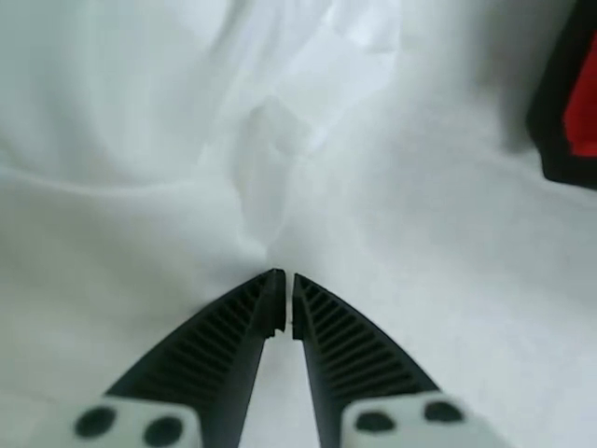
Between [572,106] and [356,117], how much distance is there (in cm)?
5.2

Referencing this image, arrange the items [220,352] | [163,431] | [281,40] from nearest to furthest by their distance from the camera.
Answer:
[163,431] → [220,352] → [281,40]

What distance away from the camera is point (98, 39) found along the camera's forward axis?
113 mm

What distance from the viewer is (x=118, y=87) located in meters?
0.115

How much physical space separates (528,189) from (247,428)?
111 mm

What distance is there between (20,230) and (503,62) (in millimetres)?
144

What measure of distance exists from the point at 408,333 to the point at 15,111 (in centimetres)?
12.9

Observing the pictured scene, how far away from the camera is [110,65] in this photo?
0.374 ft

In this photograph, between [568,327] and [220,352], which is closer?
[220,352]

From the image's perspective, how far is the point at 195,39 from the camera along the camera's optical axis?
114 mm

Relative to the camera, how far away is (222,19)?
0.371ft

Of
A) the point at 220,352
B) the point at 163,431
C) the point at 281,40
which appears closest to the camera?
the point at 163,431

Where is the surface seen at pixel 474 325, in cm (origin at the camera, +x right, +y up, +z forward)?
(5.1, -3.1, 12.9)

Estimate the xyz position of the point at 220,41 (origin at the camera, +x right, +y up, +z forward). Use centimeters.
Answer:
(-2.4, 4.9, 11.4)

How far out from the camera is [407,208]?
12.3 cm

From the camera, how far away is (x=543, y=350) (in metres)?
0.131

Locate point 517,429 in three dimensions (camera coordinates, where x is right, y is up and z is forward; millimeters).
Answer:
(67, -65, 134)

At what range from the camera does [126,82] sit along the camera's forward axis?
0.377ft

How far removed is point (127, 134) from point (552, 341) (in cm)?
14.0

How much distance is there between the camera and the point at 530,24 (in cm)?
11.6

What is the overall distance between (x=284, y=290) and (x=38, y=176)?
0.076m

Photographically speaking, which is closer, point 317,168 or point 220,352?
point 220,352

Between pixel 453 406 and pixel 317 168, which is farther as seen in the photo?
pixel 317 168
